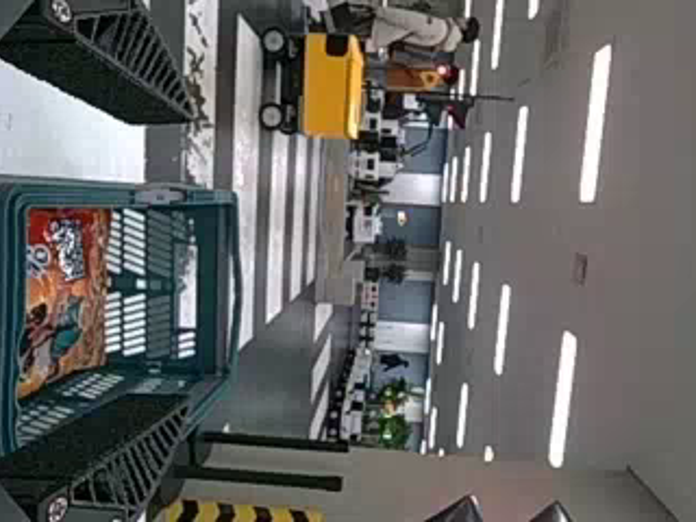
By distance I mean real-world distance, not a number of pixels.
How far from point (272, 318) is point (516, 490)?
2514 mm

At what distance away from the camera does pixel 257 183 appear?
3618 mm

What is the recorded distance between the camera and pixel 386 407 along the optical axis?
425.03 inches

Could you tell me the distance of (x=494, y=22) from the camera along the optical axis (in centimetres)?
831.8

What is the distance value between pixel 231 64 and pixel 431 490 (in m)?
2.80

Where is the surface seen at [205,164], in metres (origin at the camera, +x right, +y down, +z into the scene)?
(-0.782, -0.534, 2.633)

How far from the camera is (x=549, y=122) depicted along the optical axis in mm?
5072

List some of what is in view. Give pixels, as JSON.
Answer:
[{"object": "black-and-white emblem", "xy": [68, 251]}]

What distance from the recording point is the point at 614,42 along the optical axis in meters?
3.63

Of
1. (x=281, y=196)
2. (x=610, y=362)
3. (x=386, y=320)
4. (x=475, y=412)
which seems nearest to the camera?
(x=610, y=362)

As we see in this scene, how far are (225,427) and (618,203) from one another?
3.25 m

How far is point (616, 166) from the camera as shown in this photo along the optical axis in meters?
3.44

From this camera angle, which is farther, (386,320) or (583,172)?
(386,320)

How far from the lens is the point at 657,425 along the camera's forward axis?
267.9 cm

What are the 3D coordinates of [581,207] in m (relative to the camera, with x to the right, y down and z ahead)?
(2.046, -0.466, 4.022)

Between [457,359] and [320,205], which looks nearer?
[320,205]

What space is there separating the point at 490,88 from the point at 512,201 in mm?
3017

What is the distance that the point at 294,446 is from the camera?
8.974 feet
